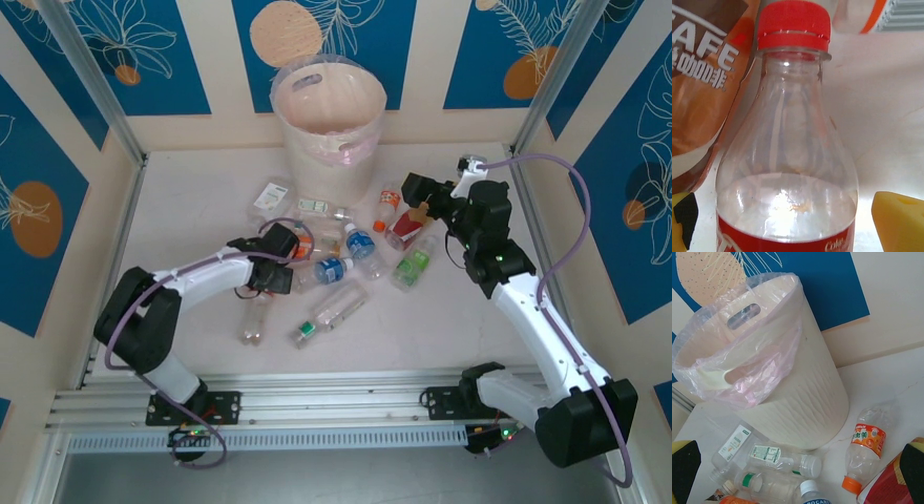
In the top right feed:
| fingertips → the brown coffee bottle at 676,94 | 6.4 centimetres |
